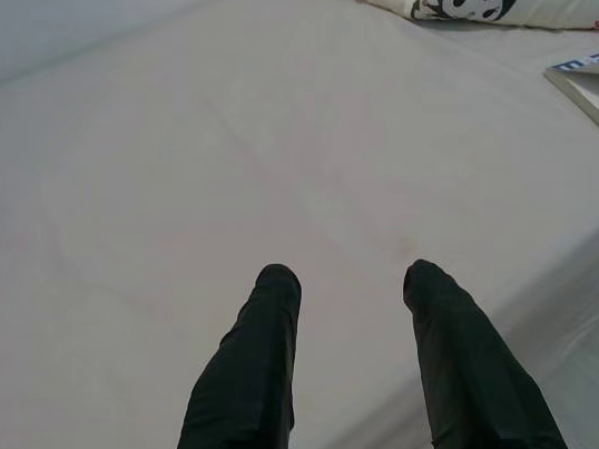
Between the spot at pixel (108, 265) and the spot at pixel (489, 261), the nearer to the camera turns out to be the spot at pixel (489, 261).
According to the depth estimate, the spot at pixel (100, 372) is 44.1 centimetres from the camera.
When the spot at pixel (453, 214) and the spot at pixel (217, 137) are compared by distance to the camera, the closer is the spot at pixel (453, 214).
